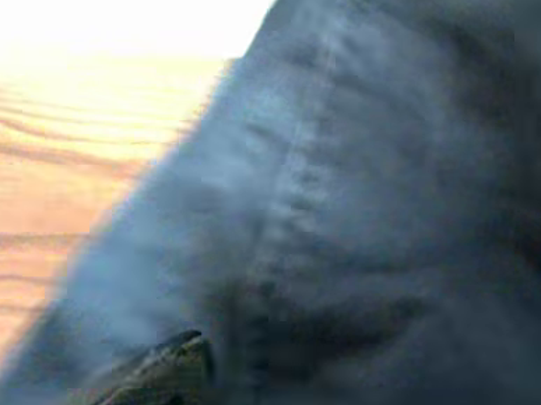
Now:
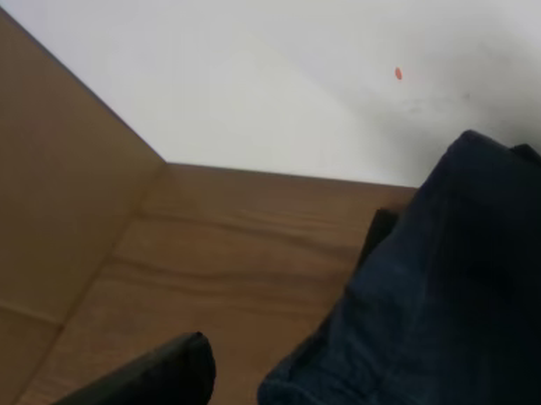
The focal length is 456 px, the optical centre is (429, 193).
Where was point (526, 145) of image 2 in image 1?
out of view
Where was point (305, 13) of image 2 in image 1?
out of view
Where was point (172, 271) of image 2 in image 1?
out of view
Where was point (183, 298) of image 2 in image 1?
out of view
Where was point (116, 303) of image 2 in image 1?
out of view
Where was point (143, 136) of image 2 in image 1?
out of view
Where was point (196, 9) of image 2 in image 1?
out of view
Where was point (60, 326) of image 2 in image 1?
out of view
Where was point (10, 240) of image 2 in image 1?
out of view
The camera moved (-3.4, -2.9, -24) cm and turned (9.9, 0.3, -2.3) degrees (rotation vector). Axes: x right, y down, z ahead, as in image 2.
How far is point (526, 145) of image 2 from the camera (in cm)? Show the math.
In image 1: out of view, so can't triangulate
Depth by eye: about 39.6 cm
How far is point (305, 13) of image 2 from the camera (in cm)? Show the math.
In image 1: out of view, so can't triangulate
Depth by eye: about 32.9 cm
